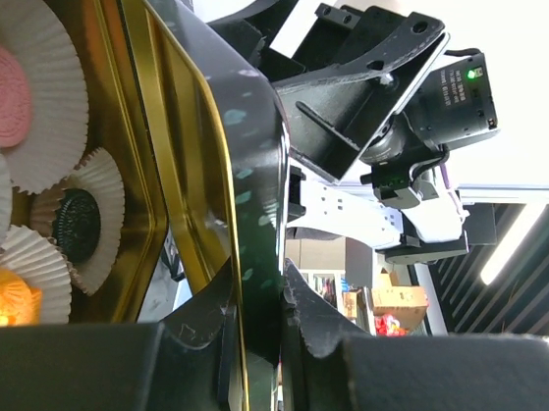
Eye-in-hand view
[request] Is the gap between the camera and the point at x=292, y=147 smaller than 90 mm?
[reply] No
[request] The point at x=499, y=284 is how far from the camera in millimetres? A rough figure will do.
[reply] 3031 mm
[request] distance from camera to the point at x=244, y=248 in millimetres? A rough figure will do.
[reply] 90 mm
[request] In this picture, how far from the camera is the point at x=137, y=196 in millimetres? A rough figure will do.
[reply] 271 mm
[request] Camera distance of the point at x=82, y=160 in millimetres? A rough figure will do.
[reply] 203 mm
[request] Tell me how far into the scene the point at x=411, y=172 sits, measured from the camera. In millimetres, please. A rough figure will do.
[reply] 347 mm
